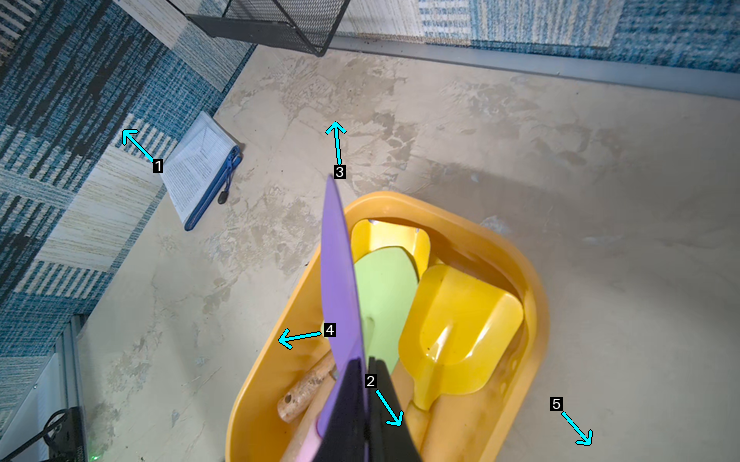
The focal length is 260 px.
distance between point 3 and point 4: 27 cm
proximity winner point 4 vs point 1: point 4
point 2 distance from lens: 6 cm
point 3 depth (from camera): 37 cm
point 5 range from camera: 16 cm
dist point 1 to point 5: 79 cm
